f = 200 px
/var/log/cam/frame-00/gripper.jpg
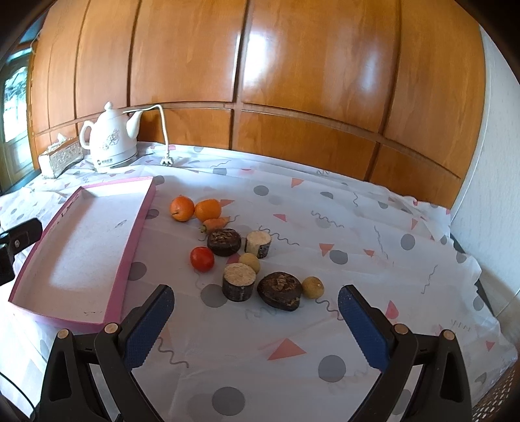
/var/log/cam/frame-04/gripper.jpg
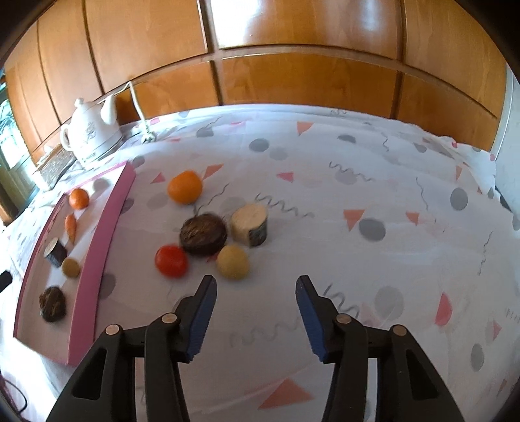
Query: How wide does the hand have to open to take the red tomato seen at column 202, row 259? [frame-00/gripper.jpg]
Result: 2.9 centimetres.
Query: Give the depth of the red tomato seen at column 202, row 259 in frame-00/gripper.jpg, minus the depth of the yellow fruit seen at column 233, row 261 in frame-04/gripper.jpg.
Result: 7.1 centimetres.
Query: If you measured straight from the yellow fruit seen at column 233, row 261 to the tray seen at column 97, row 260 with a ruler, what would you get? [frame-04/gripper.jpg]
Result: 14.9 centimetres.
